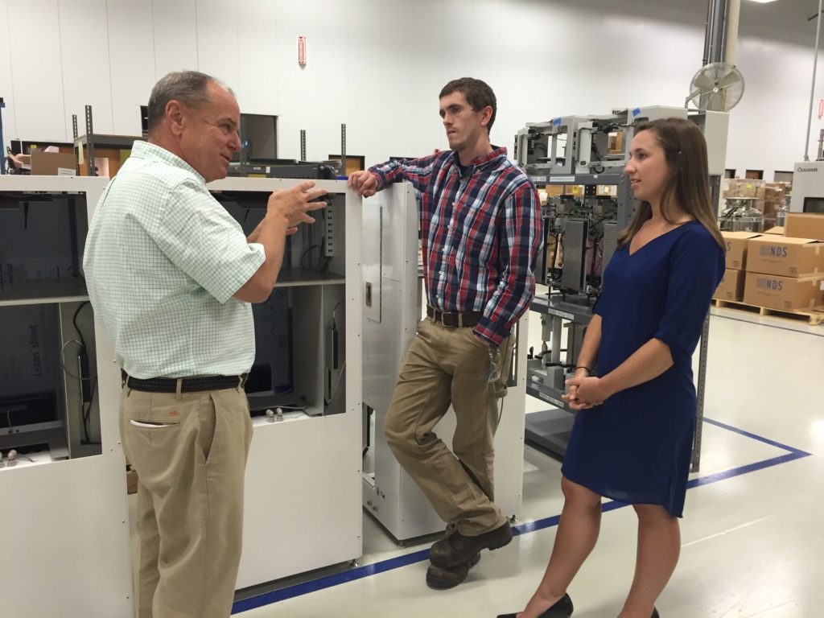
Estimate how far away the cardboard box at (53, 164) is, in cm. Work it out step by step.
Opposite edges: (31, 163), (76, 163)
Actual size: about 15.9 cm
Size in the image = 76 - 31 = 45 px
Focal length: about 640 px
Distance = focal length * actual size / size in the image = 640 * 15.9 / 45 = 226.1 cm
